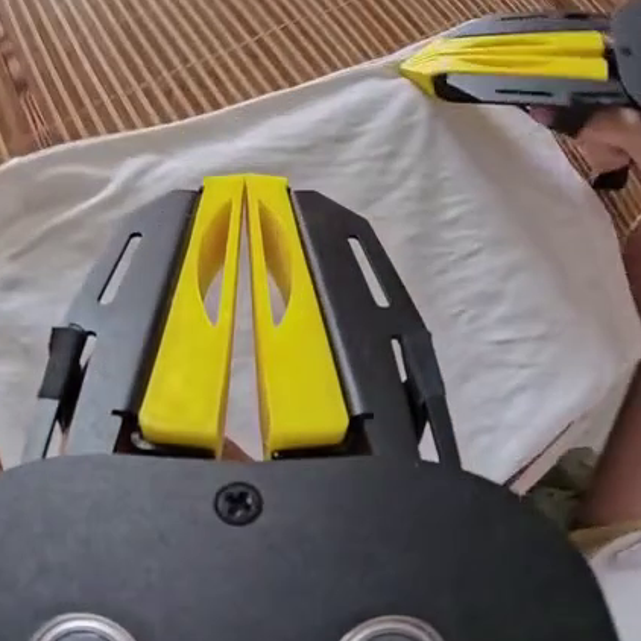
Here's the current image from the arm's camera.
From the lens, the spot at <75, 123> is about 25.0 cm away.
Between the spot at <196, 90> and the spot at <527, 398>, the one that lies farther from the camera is the spot at <527, 398>.
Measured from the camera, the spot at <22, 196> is 22.4 cm away.
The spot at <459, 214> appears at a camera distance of 31.2 cm.
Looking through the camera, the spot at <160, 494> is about 5.6 cm away.
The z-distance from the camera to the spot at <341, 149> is 28.8 cm.
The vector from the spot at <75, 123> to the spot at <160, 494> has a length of 29.5 cm.
